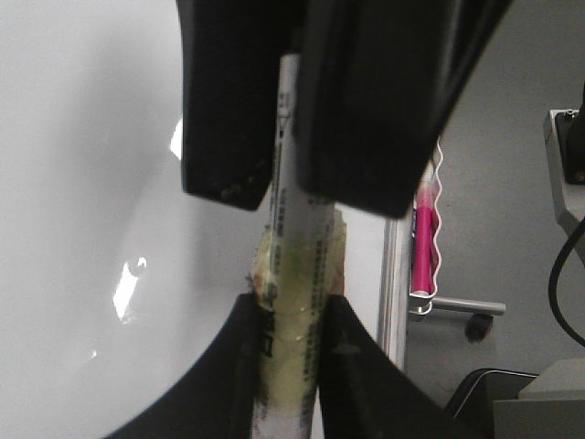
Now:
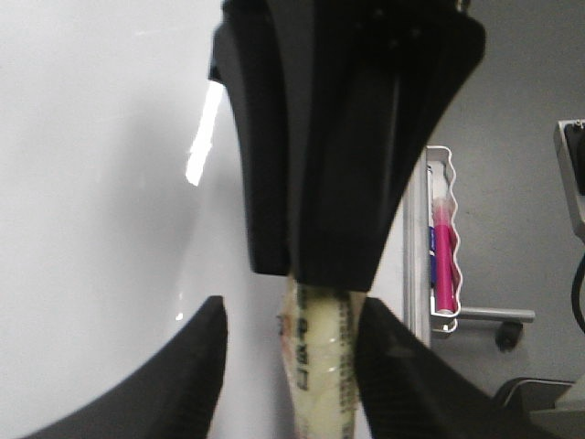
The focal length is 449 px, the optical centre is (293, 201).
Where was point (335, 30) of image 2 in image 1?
moved
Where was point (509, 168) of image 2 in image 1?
[493, 163]
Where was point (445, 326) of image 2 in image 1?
[419, 308]
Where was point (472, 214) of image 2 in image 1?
[452, 206]
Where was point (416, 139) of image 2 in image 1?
moved
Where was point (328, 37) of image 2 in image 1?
moved
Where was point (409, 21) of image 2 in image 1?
moved
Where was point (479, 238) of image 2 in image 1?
[458, 229]
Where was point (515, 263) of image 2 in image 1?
[491, 257]
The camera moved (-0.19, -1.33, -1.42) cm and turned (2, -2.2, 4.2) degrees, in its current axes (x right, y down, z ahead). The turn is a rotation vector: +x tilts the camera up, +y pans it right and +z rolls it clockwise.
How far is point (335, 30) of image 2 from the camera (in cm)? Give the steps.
Match in image 1: it moved, so can't triangulate
Depth ≈ 10.6 cm
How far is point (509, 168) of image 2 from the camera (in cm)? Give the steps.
Match in image 1: (493, 163)
Lens distortion: small
Corrected for the turn = (493, 163) rotated by (-2, 2.2, -4.2) degrees = (511, 163)
Disparity in y = 163 - 168 = -5 px, too small to triangulate
Depth ≈ 120.6 cm
